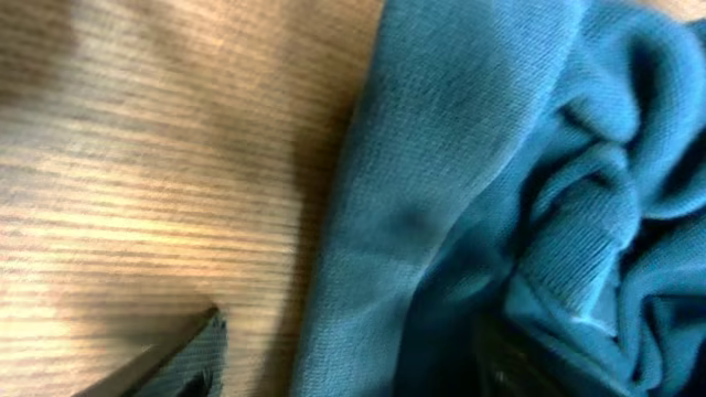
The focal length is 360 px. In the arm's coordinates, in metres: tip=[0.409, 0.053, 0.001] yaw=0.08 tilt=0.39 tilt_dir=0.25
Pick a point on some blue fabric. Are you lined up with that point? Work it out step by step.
Blue fabric: at (519, 199)
Where the gripper would land: (350, 325)
Offset right in the picture ≈ 0.054 m
Offset up in the picture ≈ 0.029 m
Picture right, in the arm's axes = (cos(yaw), sin(yaw)) = (cos(0.08), sin(0.08)) = (0.997, 0.080)
Picture up, in the arm's axes = (-sin(yaw), cos(yaw)) = (-0.080, 0.997)
Move = offset right × picture right + offset up × picture up = 0.054 × (0.997, 0.080) + 0.029 × (-0.080, 0.997) = (0.052, 0.033) m
Target = tip + move = (0.409, 0.053) + (0.052, 0.033) = (0.461, 0.086) m
Distance to move = √(0.052² + 0.033²) = 0.062 m
Lined up (within 0.02 m)? 0.062 ≥ 0.02, so no
